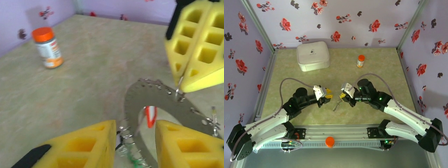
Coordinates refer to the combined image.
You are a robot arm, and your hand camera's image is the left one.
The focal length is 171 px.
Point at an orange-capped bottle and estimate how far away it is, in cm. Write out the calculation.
Pixel: (48, 46)
Opposite edges: (40, 27), (54, 68)
Size in the image = sqrt((54 - 40)^2 + (68 - 27)^2) = 43 px
Real size ≈ 11.5 cm
Distance from the camera = focal length * real size / size in the image = 171 * 11.5 / 43 = 45.7 cm
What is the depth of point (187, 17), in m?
0.13
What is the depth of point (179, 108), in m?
0.13
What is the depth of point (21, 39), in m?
0.64
